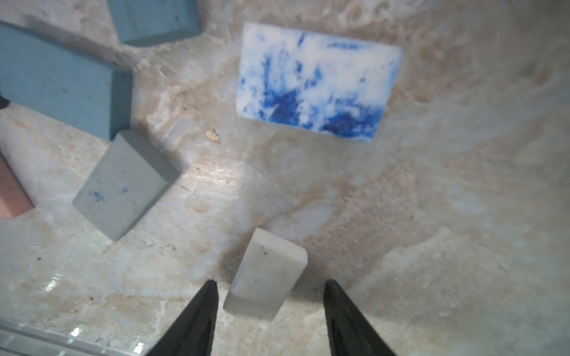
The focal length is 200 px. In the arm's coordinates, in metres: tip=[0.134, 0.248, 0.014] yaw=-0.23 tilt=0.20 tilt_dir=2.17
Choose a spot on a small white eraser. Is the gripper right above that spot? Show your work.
Small white eraser: pixel (265, 271)
Where the gripper would land: (273, 292)
Offset right in the image ≈ -0.003 m
Offset up in the image ≈ 0.017 m
Image right, in the arm's axes = (cos(yaw), sin(yaw)) = (cos(-0.23), sin(-0.23)) = (0.974, -0.228)
Image up, in the arm's axes = (-sin(yaw), cos(yaw)) = (0.228, 0.974)
Move = offset right × image right + offset up × image up = -0.003 × (0.974, -0.228) + 0.017 × (0.228, 0.974) = (0.001, 0.017) m
New position = tip + move = (0.134, 0.248) + (0.001, 0.017) = (0.135, 0.265) m
Distance to move = √(0.001² + 0.017²) = 0.017 m
Lined up (within 0.02 m)? 0.017 < 0.02, so yes
